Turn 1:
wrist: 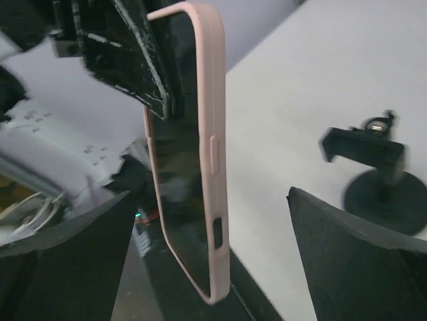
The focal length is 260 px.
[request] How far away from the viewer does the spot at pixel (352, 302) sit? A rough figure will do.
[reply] 82 millimetres.
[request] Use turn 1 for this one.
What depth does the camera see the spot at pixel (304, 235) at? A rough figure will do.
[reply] That's 124 millimetres.
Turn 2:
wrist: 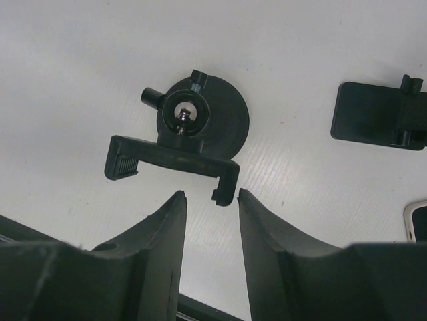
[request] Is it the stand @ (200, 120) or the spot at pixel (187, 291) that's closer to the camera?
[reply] The stand @ (200, 120).
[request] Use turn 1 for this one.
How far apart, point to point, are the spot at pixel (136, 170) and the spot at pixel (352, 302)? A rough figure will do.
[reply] Estimated: 503 millimetres.
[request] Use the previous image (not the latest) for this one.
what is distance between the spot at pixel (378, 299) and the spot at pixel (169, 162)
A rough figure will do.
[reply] Somewhere around 110 millimetres.
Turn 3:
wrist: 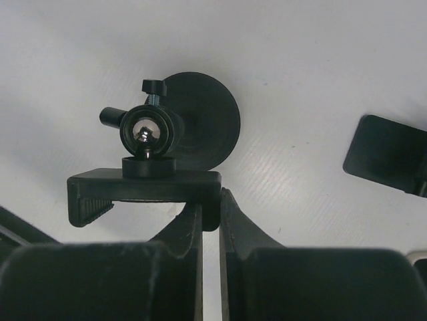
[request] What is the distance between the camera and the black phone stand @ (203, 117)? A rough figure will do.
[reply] 300 millimetres, roughly.
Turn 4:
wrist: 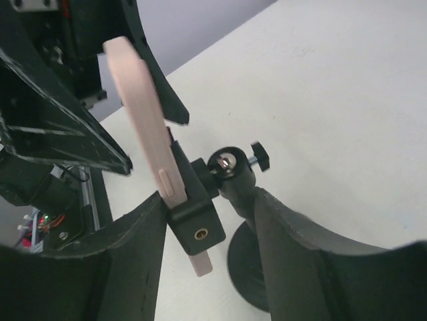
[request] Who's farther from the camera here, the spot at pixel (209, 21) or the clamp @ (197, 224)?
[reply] The spot at pixel (209, 21) is further away.
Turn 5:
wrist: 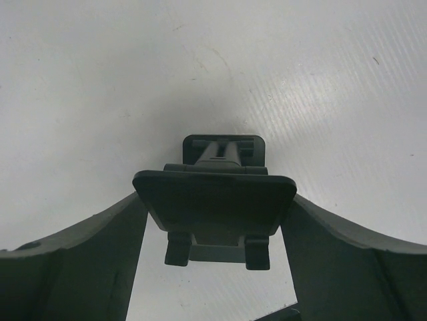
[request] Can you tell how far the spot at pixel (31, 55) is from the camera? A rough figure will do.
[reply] That's 227 millimetres.
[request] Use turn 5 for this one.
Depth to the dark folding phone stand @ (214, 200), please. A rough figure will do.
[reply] Maybe 116 millimetres.
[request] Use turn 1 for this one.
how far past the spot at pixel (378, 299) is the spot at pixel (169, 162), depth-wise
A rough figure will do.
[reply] My estimate is 77 millimetres.
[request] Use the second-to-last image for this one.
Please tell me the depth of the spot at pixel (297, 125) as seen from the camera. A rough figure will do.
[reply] Its depth is about 400 millimetres.
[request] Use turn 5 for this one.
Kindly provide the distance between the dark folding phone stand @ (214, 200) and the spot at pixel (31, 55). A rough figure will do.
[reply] Somewhere around 226 millimetres.
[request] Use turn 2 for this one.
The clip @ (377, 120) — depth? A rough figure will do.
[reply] That's 310 millimetres.
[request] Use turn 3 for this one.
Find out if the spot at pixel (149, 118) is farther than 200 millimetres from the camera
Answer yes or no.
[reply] No
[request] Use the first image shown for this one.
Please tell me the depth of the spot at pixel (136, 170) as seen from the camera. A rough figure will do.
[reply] About 540 millimetres.
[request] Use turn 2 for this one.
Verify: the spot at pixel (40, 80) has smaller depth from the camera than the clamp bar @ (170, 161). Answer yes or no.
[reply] No
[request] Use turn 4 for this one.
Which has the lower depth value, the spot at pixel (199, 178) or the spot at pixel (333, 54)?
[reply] The spot at pixel (199, 178), it seems.
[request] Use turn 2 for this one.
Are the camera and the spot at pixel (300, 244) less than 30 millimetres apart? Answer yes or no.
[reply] No
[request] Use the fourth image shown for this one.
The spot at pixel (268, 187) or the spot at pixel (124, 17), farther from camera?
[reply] The spot at pixel (268, 187) is the farther one.
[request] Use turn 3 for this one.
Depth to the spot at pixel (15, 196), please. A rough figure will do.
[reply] It's about 321 millimetres away.
